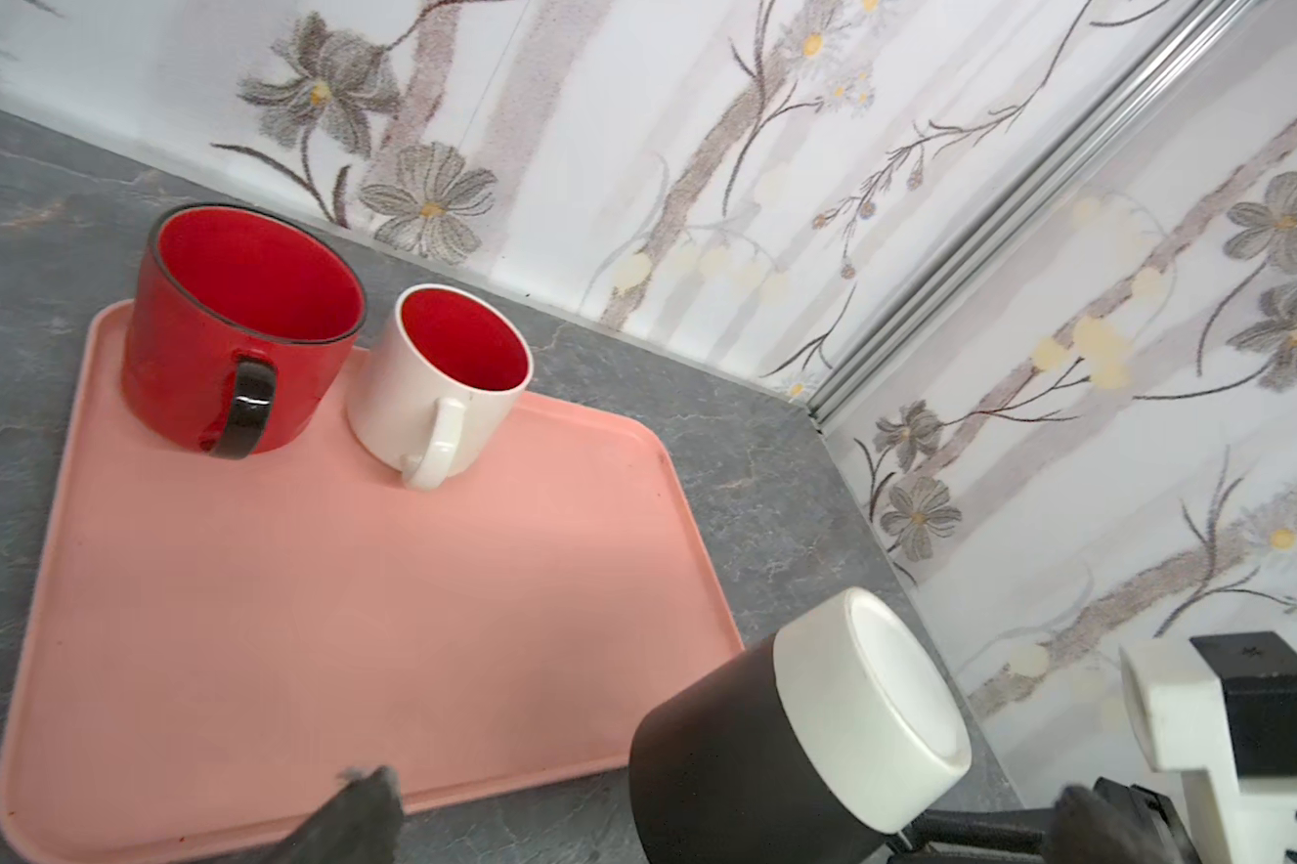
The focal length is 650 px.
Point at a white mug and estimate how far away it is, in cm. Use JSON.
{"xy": [440, 384], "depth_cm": 35.4}
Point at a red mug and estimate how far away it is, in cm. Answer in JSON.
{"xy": [251, 299], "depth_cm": 34.9}
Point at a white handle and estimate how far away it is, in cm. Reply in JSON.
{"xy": [427, 470], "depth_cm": 35.5}
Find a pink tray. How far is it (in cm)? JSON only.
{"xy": [290, 621], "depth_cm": 30.6}
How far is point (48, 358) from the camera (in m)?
0.310
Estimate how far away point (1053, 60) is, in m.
0.715
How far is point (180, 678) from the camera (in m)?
0.265
